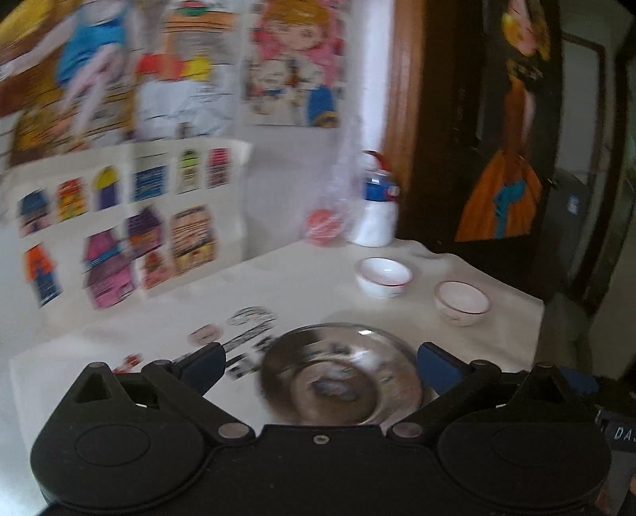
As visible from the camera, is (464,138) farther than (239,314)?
Yes

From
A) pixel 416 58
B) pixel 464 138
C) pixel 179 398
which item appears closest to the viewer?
pixel 179 398

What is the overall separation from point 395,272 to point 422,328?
0.121 meters

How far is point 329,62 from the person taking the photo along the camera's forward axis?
1.650 feet

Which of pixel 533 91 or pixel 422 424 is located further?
pixel 533 91

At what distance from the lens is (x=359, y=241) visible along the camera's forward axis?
0.622 meters

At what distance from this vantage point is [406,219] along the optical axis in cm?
70.4

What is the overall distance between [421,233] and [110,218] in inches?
30.21

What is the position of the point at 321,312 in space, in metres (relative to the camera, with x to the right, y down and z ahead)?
(0.002, 0.055, 0.418)

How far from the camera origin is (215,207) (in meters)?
0.453

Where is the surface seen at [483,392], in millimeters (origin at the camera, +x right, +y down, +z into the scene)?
(49, 36, 75)

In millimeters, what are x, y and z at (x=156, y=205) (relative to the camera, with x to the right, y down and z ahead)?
(-233, -97, 369)

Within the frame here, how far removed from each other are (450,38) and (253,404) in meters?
0.914

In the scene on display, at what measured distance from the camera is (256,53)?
0.380m

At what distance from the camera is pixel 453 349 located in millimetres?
354

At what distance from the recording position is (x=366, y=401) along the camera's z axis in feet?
0.901

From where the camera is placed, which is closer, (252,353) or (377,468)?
(377,468)

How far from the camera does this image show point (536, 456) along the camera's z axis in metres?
0.039

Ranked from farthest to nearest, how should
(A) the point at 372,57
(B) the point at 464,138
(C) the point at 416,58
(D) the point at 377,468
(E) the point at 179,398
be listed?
(B) the point at 464,138, (A) the point at 372,57, (C) the point at 416,58, (E) the point at 179,398, (D) the point at 377,468

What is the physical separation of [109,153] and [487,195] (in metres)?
1.069

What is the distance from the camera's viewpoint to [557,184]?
104.5cm

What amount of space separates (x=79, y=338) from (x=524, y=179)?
1435mm

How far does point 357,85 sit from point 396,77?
0.313 feet
